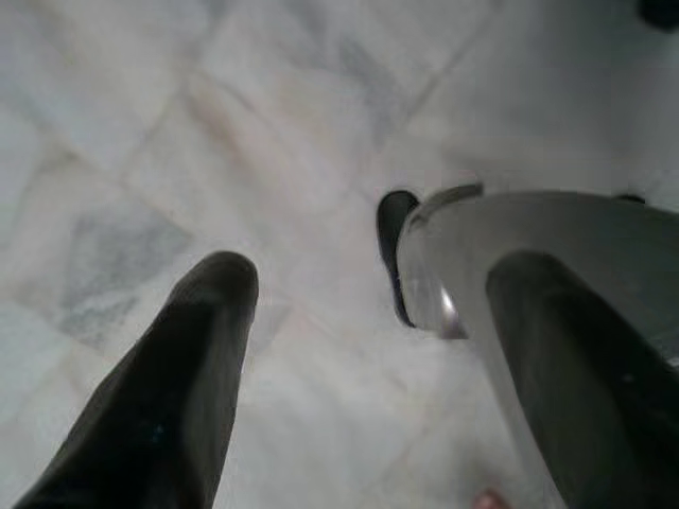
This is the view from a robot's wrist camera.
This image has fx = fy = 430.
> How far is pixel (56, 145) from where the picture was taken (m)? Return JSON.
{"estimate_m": 0.601}
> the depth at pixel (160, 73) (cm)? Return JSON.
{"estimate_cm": 57.8}
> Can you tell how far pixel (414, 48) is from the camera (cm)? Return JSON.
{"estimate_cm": 55.4}
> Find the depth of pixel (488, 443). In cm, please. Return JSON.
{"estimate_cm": 62.9}
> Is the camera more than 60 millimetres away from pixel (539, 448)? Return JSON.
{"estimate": true}
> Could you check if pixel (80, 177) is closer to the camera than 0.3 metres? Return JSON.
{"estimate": false}
